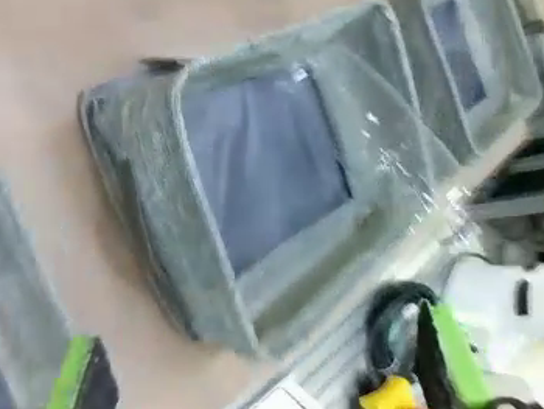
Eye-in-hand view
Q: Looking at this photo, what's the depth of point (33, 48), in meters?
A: 0.380 m
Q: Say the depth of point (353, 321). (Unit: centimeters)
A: 78.0 cm
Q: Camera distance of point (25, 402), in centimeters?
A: 34.6 cm
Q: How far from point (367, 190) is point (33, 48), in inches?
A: 14.0 in
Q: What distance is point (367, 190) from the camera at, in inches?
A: 22.9 in
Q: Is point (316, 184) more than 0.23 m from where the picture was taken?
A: yes
